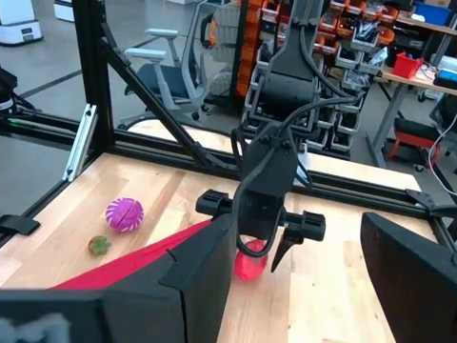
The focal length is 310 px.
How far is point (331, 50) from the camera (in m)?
1.988
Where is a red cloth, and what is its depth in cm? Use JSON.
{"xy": [117, 270], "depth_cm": 43.3}
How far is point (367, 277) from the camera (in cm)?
51.3
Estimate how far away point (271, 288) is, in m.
0.461
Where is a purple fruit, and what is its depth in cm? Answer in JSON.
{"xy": [124, 211], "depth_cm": 47.7}
